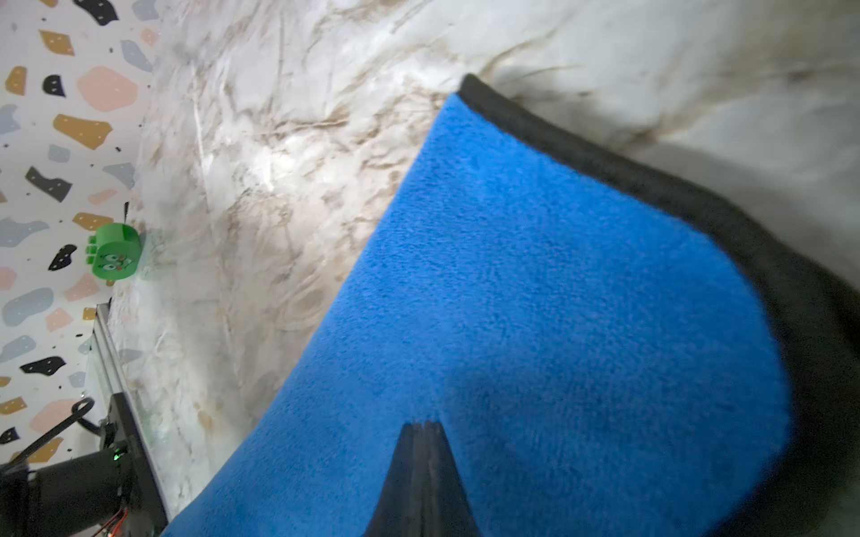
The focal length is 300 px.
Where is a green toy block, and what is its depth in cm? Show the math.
Location: (114, 241)
Edges: (114, 223), (114, 279)
Size in the image = 279 − 223 = 56 px
Real size ≈ 6.7 cm
Distance = focal length × real size ÷ size in the image = 300 × 6.7 ÷ 56 = 35.9 cm
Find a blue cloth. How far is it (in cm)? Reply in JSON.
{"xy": [539, 316], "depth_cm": 9.5}
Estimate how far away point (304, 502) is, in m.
0.144
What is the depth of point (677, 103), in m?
0.084
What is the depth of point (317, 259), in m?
0.172
